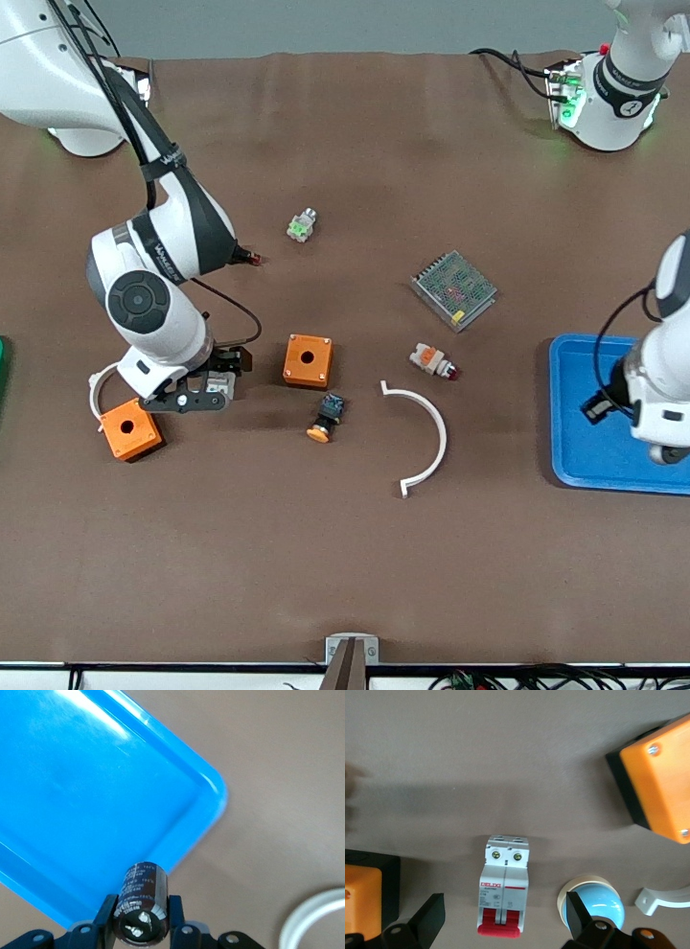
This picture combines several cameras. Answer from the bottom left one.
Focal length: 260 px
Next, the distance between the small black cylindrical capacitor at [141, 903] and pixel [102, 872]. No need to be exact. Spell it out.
eight inches
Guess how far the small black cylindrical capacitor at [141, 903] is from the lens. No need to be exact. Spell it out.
five inches
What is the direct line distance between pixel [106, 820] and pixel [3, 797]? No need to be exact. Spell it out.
five inches
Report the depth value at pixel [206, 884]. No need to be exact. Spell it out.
thirteen inches
